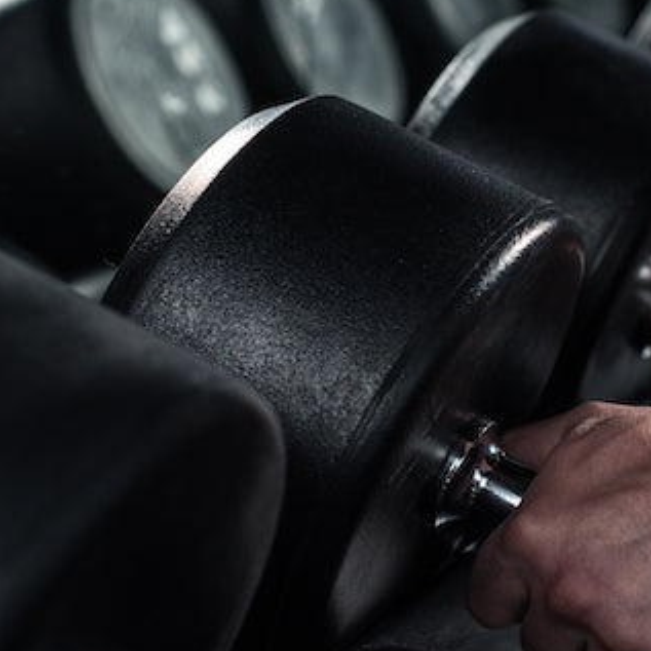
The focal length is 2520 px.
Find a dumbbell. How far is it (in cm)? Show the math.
Position in the image: (604, 175)
Edges: (534, 15), (649, 389)
Size in the image = sqrt((649 - 534)**2 + (389 - 15)**2) = 391 px
Real size ~ 15.1 cm
Depth = focal length * real size / size in the image = 2520 * 15.1 / 391 = 97.3 cm
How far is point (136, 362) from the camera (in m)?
0.682
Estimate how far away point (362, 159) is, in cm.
80.8
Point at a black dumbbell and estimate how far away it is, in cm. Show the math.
Position in the image: (356, 346)
Edges: (348, 103), (364, 625)
Size in the image = sqrt((364 - 348)**2 + (625 - 103)**2) = 522 px
Real size ~ 16.3 cm
Depth = focal length * real size / size in the image = 2520 * 16.3 / 522 = 78.7 cm
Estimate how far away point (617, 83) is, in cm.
97.5
